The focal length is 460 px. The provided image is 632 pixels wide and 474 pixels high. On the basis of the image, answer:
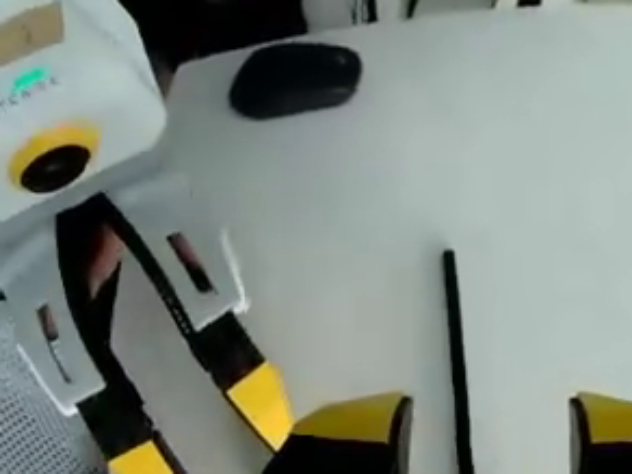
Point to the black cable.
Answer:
(457, 377)

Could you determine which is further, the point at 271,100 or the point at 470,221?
the point at 271,100

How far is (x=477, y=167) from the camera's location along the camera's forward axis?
0.26 metres

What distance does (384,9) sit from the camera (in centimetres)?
157.8

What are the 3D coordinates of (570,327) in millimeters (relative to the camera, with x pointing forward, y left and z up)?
(188, -115, -46)

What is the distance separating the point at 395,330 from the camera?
21.1 cm

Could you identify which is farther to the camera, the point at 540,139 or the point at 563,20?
the point at 563,20

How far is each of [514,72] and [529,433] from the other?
25.9cm

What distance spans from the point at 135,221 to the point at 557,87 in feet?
0.95

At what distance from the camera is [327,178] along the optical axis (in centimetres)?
27.7

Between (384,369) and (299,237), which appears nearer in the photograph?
(384,369)

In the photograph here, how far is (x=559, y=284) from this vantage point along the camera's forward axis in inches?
7.94

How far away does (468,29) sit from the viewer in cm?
34.8

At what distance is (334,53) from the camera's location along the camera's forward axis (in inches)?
12.21

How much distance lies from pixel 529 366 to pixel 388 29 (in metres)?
0.31

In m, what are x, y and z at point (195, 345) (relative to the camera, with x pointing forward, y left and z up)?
(0.163, 0.046, -0.039)

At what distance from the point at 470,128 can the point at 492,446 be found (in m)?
0.20

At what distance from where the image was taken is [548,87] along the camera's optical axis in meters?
0.29
